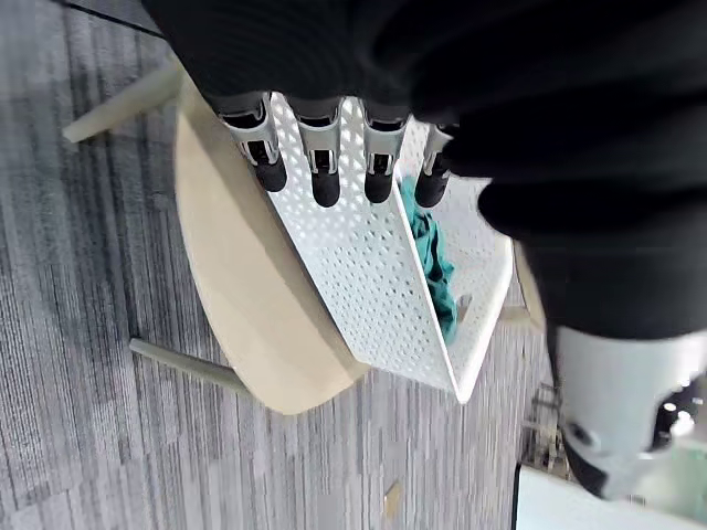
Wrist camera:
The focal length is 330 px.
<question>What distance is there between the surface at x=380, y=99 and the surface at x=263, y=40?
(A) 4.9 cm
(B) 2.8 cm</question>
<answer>(B)</answer>
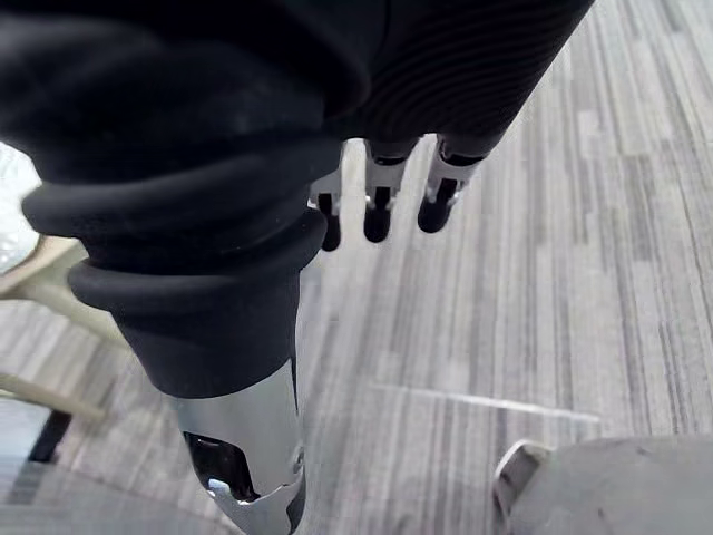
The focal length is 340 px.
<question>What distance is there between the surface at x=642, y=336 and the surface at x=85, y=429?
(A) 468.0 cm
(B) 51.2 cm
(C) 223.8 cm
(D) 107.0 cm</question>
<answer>(D)</answer>
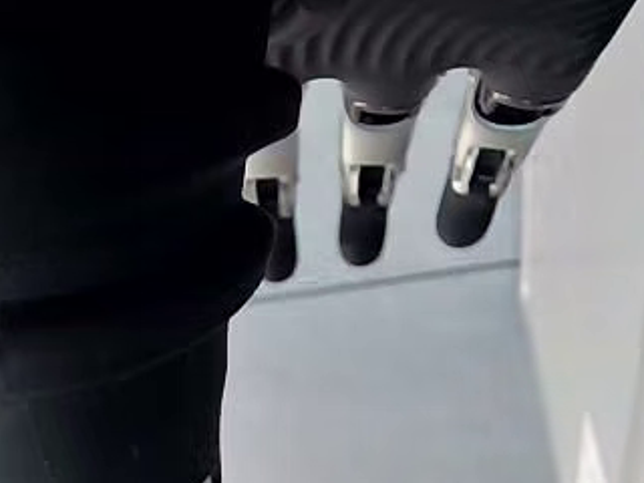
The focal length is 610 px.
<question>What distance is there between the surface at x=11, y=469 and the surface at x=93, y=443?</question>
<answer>0.9 cm.</answer>
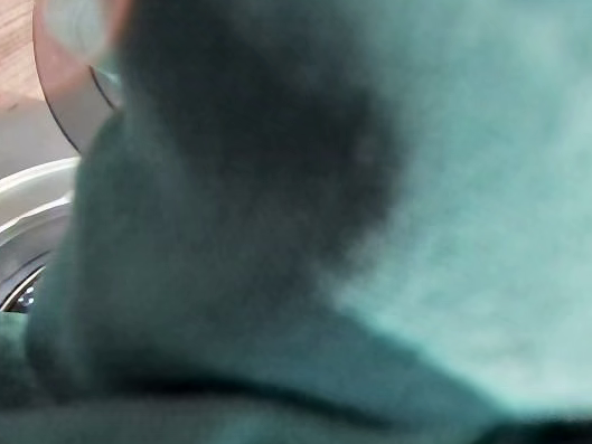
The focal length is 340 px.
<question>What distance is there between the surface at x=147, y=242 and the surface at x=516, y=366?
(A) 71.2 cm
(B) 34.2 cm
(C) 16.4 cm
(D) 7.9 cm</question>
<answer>(D)</answer>
